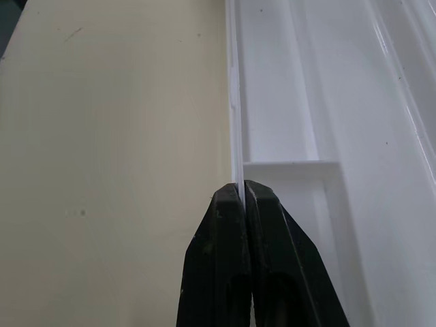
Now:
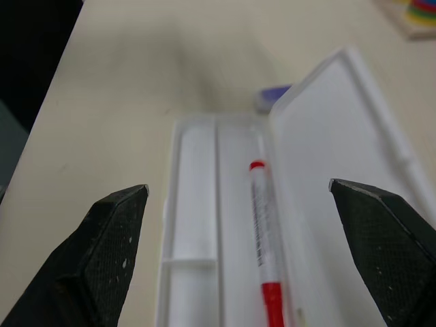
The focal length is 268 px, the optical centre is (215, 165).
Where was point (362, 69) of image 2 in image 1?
out of view
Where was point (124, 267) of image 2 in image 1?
on the gripper
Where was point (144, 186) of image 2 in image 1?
on the gripper
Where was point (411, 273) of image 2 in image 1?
on the gripper
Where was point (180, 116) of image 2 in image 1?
out of view
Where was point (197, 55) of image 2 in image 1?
out of view
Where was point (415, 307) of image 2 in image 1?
on the gripper
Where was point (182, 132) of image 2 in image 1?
out of view
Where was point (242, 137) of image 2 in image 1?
out of view
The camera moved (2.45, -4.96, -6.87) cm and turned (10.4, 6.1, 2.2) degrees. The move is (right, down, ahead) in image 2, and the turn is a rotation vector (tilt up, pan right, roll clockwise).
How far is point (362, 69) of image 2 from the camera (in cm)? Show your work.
In image 1: out of view, so can't triangulate
Depth by eye ≈ 17.3 cm
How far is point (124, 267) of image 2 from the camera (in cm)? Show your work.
In image 1: it moves with the camera, so can't triangulate
Depth by eye ≈ 7.8 cm
